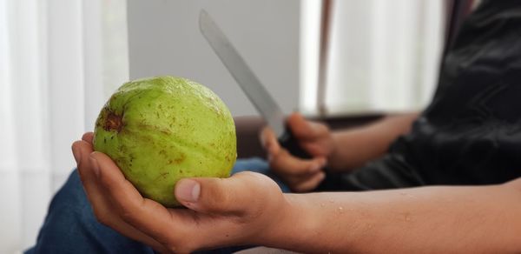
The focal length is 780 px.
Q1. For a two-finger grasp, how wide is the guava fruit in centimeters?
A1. 9.5

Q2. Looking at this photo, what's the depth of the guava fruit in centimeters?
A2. 51.8

